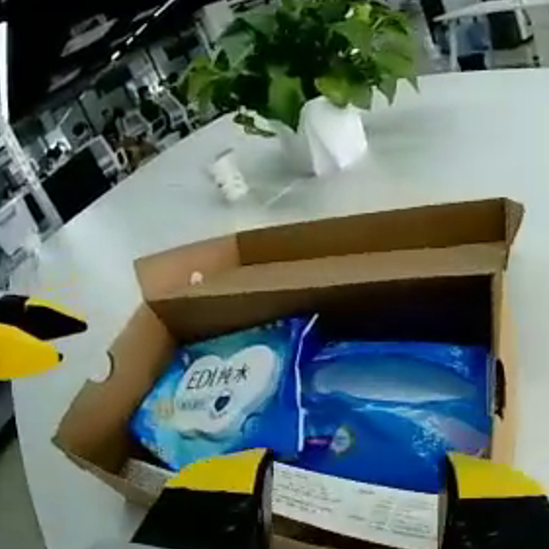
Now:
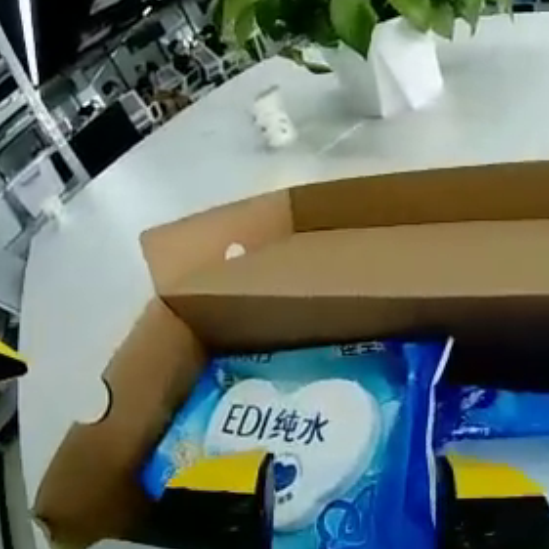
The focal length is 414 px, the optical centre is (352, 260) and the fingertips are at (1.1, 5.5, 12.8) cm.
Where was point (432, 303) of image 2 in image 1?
[320, 293]
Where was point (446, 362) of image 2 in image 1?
[313, 324]
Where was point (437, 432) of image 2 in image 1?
[303, 359]
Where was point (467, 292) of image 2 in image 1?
[337, 283]
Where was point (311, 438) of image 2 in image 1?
[239, 378]
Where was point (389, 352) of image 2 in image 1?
[285, 325]
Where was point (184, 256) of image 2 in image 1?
[161, 278]
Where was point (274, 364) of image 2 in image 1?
[219, 343]
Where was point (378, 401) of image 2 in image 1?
[278, 354]
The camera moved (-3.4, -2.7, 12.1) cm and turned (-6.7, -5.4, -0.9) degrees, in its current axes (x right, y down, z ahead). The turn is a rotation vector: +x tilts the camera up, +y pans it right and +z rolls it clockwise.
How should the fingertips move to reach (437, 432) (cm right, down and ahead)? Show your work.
Same point in image 1: (303, 359)
Lens distortion: too large to triangulate
Depth by eye ≈ 13.2 cm
Right of the camera ≈ 3.0 cm
Down from the camera ≈ 5.9 cm
Offset = (right, down, depth) - fingertips = (3.0, 5.9, 13.2) - (1.1, 5.5, 12.8) = (1.9, 0.4, 0.4) cm
Is that point where the fingertips would close? yes
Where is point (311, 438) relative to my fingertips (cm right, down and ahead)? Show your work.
Same point in image 1: (239, 378)
Lens distortion: significant, but it mostly cancels in the depth
With the camera's turn undone = (239, 378) rotated by (6.7, 5.4, 0.9) degrees = (281, 324)
Parallax in y = 324 - 438 = -114 px
Pixels from centre = 324 - 260 = 64 px
Depth = (focal length × move down - pixels from centre × move ahead) / parallax = (414 × (-2.7) - 64 × 12.1) / (-114) = (-1117.8 - 774.4) / (-114) = -1892.2 / (-114) = 16.6 cm
Right of the camera ≈ -1.7 cm
Down from the camera ≈ 7.7 cm
Offset = (right, down, depth) - fingertips = (-1.7, 7.7, 16.6) - (1.1, 5.5, 12.8) = (-2.8, 2.2, 3.8) cm
Is that point where the fingertips would close? no
